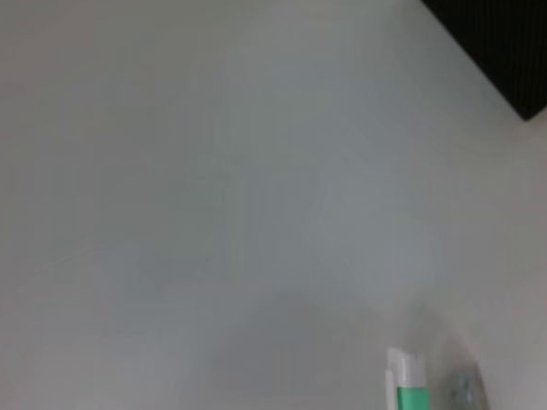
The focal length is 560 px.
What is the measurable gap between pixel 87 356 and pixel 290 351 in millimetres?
71

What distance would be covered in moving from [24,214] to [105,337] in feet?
0.178

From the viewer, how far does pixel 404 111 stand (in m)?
0.216

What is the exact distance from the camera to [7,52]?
22.0 cm

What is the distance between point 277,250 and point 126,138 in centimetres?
7.1

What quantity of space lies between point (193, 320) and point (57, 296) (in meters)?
0.049

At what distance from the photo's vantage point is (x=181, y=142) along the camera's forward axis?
213 millimetres

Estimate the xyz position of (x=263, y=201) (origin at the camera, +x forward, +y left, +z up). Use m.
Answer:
(0.209, 0.004, 0.001)

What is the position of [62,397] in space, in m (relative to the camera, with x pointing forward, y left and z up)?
(0.195, 0.072, -0.066)

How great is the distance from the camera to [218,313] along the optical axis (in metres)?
0.200

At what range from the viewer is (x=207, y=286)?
0.202 m

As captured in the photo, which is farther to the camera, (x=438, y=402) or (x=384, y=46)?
(x=384, y=46)

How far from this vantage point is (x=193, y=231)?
20.6 cm

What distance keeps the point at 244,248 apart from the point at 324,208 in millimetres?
33

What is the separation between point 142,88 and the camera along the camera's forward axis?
0.218m

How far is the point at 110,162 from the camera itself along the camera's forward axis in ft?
0.695

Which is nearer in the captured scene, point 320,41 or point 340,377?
point 340,377

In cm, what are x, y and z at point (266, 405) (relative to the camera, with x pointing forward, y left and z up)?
(19.4, 0.2, -6.9)

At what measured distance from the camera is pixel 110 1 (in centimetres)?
22.5

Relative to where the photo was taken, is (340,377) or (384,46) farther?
(384,46)

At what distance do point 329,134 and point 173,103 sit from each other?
0.199 feet
